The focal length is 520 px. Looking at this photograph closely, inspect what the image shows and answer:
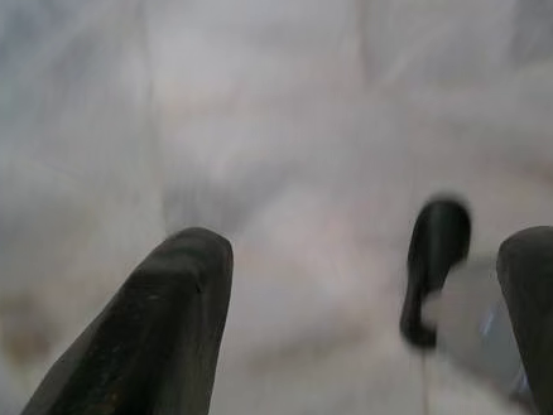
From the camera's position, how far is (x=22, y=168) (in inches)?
27.81

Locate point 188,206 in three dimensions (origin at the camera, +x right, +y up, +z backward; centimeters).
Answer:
(-11.0, 0.1, -67.3)

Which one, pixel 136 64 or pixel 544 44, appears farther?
pixel 136 64

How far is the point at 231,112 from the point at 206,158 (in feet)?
0.21

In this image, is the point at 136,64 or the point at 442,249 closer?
the point at 442,249

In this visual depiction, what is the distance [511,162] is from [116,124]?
1.636 feet

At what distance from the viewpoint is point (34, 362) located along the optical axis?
0.72m

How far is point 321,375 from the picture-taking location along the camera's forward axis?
2.129 feet

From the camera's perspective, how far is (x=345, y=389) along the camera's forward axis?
64.4cm

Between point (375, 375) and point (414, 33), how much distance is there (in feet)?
1.41

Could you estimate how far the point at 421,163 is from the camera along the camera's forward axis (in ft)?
2.04

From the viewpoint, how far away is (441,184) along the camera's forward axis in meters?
0.62

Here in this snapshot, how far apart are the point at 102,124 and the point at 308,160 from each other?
0.881 ft

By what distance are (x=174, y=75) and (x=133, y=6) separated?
101 mm

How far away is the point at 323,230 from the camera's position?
64.4cm

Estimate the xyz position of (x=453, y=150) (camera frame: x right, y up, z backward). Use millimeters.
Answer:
(218, 70, -615)

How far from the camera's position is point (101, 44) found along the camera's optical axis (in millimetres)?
685

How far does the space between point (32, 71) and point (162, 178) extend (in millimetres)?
218

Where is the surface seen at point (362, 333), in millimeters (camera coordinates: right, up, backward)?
(109, -159, -638)

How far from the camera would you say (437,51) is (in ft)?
2.02
